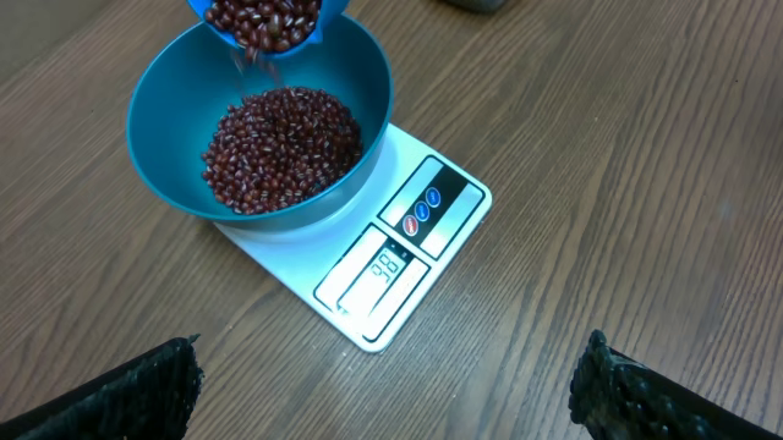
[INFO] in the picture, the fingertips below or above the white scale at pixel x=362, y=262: below
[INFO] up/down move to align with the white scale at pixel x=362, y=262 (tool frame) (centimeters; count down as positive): 8.0
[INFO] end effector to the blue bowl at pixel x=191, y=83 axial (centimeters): 22.7
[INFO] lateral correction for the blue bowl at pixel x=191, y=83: left
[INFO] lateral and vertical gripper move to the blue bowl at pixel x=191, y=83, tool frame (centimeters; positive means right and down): -14.5, -3.6
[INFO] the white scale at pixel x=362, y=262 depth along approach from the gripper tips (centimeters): 17.3
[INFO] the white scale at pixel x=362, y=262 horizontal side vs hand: left
